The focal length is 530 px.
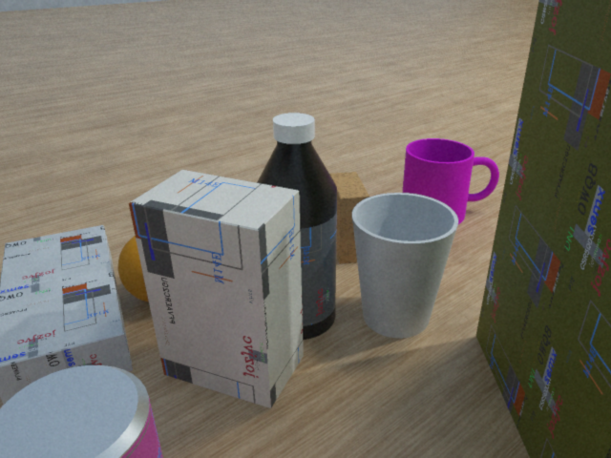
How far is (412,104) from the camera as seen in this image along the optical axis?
1.031 meters

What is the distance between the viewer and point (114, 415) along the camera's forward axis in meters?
0.229

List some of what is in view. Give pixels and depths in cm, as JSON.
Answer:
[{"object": "box", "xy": [56, 309], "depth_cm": 42.8}, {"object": "mug", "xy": [445, 175], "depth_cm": 56.9}, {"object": "cup", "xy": [401, 265], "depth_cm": 39.5}]

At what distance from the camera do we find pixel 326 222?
399 mm

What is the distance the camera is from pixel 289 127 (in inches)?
14.57

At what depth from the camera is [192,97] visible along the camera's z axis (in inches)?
42.31

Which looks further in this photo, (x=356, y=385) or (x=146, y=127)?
(x=146, y=127)

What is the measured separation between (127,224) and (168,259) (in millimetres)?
298

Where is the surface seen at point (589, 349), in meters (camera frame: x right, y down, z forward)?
(0.146, 0.062, 0.261)

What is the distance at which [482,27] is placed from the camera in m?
1.849

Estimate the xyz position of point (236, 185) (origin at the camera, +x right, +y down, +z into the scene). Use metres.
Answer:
(-0.046, -0.029, 0.360)

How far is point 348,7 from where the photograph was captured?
2289 mm

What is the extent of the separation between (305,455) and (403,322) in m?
0.137

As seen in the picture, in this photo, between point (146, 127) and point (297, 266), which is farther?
point (146, 127)

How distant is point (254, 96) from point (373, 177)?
0.449m

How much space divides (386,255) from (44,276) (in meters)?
0.295

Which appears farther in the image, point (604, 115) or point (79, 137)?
point (79, 137)

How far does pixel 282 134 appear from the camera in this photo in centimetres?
37.5
